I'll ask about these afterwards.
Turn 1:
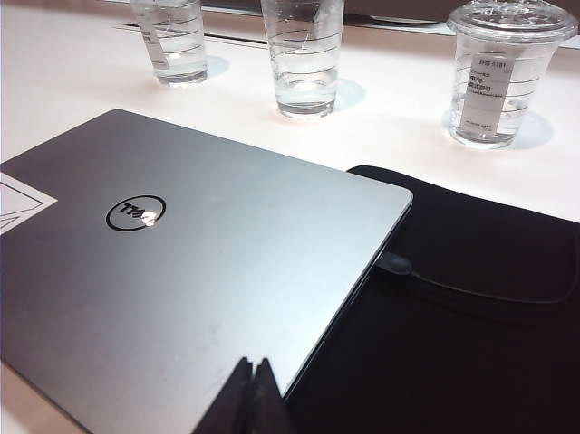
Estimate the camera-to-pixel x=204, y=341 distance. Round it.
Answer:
21 cm.
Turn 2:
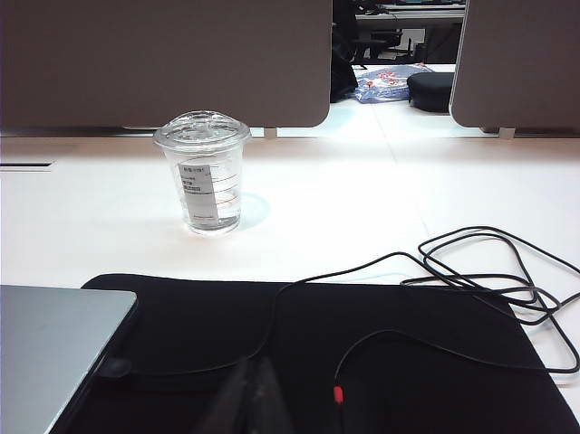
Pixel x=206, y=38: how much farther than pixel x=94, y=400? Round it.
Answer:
39 cm.
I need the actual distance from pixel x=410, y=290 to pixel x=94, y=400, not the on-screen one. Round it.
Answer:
25 cm.
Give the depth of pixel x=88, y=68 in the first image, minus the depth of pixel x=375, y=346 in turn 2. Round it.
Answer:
30 cm.
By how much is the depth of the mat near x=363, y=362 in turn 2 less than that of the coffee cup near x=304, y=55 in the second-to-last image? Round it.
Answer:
11 cm.
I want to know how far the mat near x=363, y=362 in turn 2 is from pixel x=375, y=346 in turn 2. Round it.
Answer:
2 cm.
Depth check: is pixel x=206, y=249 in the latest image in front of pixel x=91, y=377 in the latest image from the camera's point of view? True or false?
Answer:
False.
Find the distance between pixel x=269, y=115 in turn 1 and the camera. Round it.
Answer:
46 cm.
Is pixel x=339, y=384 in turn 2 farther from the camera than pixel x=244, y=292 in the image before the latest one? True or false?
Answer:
True.
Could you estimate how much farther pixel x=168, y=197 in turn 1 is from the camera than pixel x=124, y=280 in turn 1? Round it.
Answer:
6 cm.
